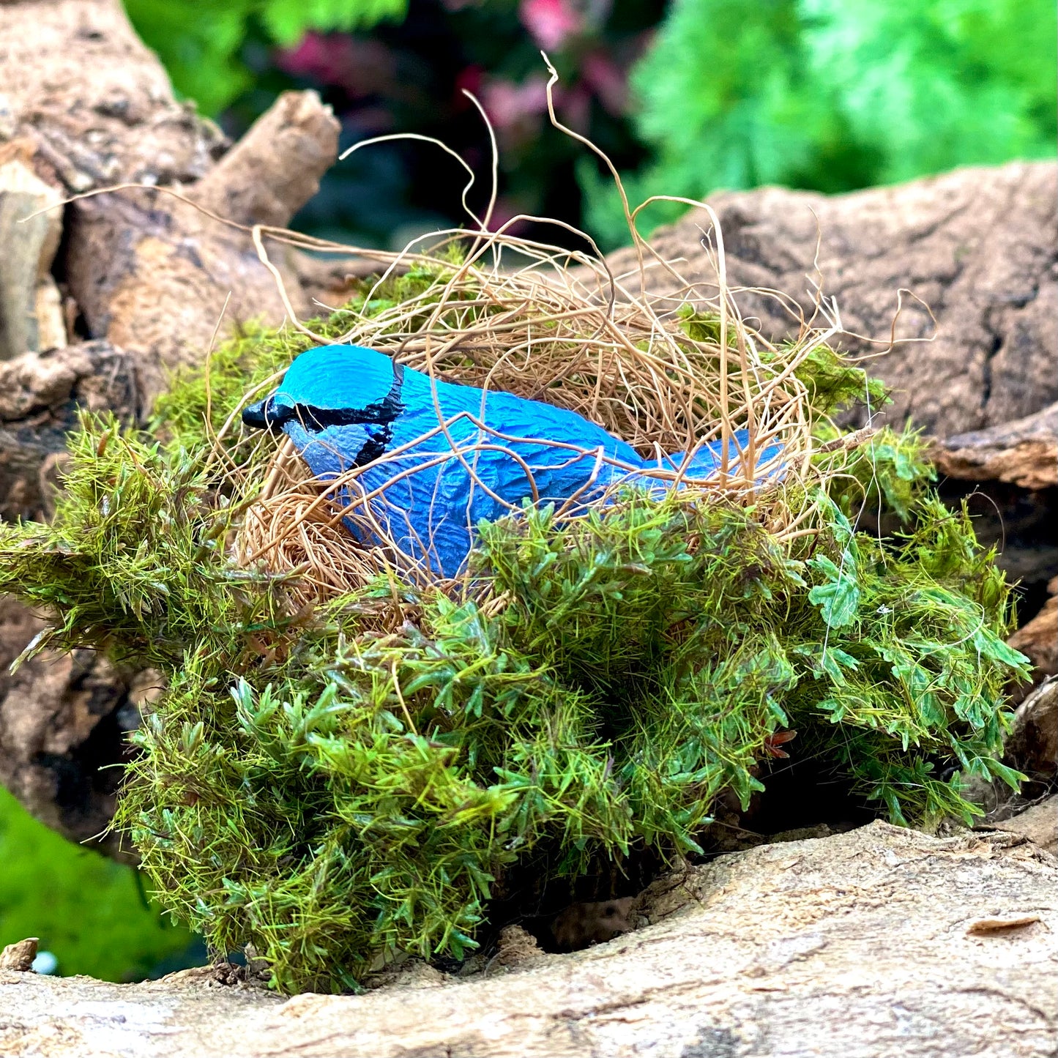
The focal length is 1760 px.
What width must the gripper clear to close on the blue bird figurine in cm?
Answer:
2.4
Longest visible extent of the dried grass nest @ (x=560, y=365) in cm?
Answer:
8.8
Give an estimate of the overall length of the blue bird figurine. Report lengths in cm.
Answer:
7.0
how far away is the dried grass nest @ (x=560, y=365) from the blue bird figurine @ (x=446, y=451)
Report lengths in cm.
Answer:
3.1
